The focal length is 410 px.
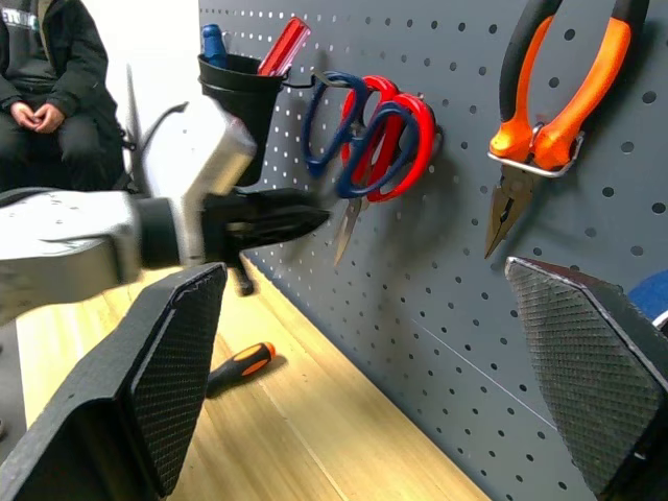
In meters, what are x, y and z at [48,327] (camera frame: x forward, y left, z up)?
(0.462, 0.316, -0.089)

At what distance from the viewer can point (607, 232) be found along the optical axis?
0.23m

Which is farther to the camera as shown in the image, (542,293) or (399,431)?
(399,431)

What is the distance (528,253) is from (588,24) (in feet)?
0.44

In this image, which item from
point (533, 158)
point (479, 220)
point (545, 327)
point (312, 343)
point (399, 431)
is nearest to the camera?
point (545, 327)

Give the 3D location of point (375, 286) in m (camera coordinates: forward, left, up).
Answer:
(0.425, -0.047, -0.039)

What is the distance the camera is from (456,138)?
29.7 cm

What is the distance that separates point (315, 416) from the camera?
15.20 inches

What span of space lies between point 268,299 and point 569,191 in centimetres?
38.5

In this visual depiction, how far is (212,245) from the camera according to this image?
288 mm

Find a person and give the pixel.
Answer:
(47, 84)

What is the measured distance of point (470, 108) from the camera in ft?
0.93

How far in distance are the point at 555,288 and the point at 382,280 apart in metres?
0.33

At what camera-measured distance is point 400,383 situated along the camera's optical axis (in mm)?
426

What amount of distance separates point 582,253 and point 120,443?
260mm

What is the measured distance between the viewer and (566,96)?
0.23m

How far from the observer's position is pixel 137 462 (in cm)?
6.4
